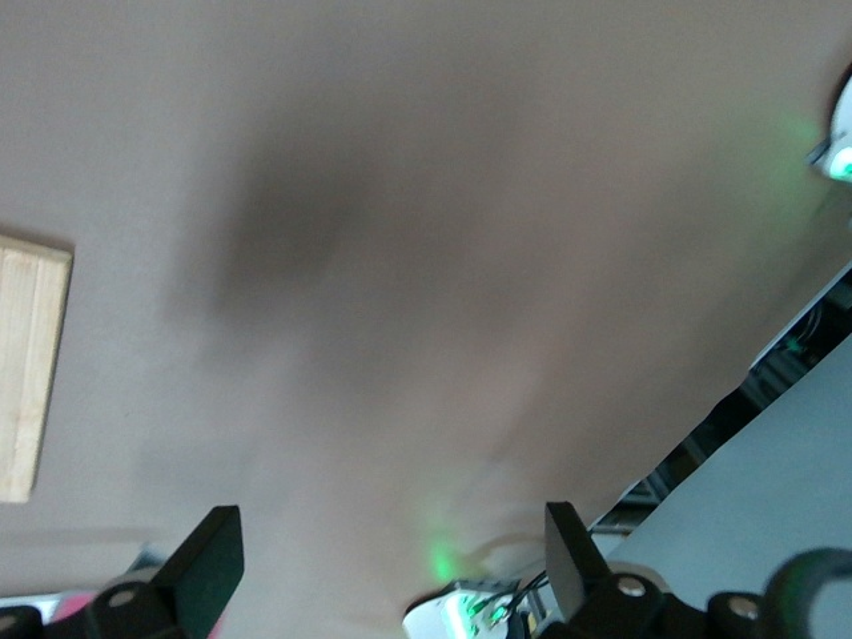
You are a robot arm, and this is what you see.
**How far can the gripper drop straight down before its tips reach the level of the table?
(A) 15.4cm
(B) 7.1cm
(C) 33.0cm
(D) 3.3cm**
(C)

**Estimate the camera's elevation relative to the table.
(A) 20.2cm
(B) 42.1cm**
(B)

